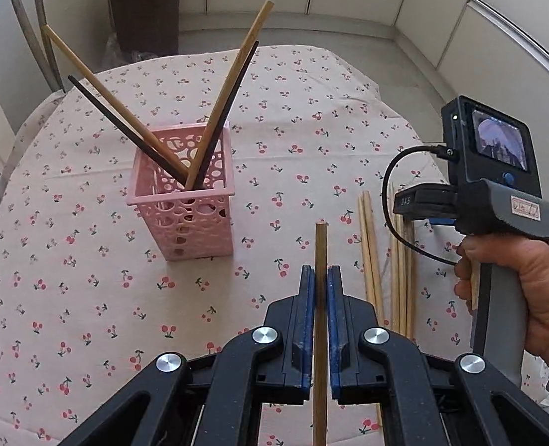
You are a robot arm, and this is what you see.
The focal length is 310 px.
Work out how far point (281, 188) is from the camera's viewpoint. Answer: 336 mm
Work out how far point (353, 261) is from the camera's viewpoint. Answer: 293 mm
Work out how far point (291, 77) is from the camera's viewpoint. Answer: 442 mm
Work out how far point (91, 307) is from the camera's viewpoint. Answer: 248 mm
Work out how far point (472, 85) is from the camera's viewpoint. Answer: 728 mm
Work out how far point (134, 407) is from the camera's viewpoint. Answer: 53 mm
